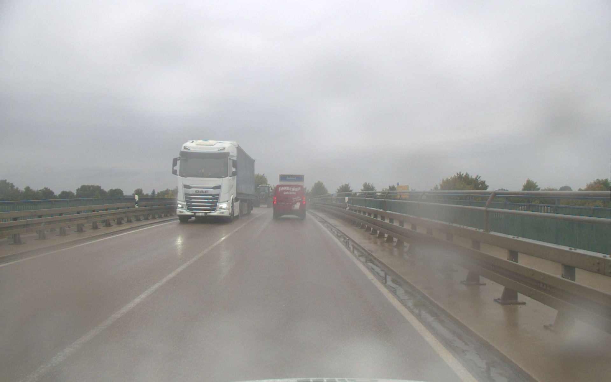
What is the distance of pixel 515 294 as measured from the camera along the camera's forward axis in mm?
6574

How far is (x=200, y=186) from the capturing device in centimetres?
2440

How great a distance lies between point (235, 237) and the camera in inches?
636

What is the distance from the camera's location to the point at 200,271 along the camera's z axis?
962 cm

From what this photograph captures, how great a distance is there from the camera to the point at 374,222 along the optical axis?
16.2 m

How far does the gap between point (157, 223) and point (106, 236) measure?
22.5 feet

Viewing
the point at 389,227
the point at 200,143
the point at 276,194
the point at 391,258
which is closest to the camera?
the point at 391,258

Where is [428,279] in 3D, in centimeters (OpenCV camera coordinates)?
(192, 141, 835)

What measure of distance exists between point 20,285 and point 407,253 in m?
7.50

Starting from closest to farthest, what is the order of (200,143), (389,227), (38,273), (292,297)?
(292,297)
(38,273)
(389,227)
(200,143)

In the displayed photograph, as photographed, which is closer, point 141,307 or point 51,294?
point 141,307

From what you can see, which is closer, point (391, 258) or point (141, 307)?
point (141, 307)

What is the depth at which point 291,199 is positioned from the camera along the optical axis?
27.7 m

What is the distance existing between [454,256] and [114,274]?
570 centimetres

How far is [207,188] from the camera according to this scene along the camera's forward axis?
2438 centimetres

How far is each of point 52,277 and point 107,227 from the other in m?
10.8

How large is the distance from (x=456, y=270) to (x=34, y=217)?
511 inches

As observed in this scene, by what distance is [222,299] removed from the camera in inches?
280

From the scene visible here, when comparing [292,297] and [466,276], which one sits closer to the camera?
[292,297]

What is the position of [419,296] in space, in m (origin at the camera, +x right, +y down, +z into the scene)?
(1.54, 1.46, 7.25)

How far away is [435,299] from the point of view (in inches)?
275

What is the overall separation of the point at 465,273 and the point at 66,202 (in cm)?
1454

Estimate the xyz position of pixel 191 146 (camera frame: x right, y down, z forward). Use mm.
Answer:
(-5769, -1901, 24867)
